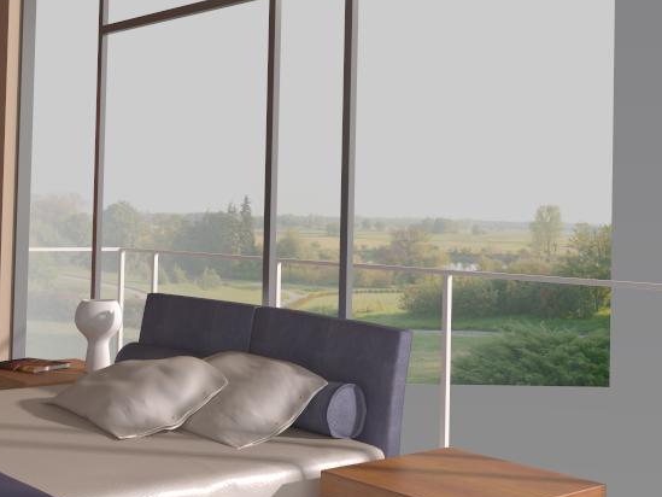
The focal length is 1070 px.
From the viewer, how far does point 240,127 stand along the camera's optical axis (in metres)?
23.8

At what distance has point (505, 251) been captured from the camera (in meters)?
24.0

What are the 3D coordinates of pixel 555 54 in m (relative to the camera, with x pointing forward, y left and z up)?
(23.91, -5.08, 4.38)

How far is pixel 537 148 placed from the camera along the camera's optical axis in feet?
78.6

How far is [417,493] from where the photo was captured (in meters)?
2.99

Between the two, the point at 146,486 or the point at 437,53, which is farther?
the point at 437,53

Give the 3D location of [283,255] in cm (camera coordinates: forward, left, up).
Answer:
(2391, 105, -14)

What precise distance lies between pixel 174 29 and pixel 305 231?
17.6ft

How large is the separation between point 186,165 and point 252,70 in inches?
102

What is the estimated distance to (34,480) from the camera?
3049 millimetres

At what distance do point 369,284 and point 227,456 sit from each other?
67.7 ft

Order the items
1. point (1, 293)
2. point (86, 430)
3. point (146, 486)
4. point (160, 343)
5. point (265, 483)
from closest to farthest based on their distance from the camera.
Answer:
point (146, 486) → point (265, 483) → point (86, 430) → point (160, 343) → point (1, 293)

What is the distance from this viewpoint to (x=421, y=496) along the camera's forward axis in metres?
2.97

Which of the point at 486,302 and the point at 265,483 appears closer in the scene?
the point at 265,483

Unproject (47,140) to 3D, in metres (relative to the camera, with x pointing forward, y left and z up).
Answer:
(23.74, 6.29, 2.40)

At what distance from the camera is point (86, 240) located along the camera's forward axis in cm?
2383

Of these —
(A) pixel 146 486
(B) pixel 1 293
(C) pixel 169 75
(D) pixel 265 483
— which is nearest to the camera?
(A) pixel 146 486

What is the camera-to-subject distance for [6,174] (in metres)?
6.94

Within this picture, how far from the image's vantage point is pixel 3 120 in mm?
6948

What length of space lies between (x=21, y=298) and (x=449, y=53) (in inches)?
713

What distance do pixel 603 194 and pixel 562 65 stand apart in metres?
3.06

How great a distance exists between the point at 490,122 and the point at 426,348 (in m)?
5.26

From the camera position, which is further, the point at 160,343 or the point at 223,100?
the point at 223,100
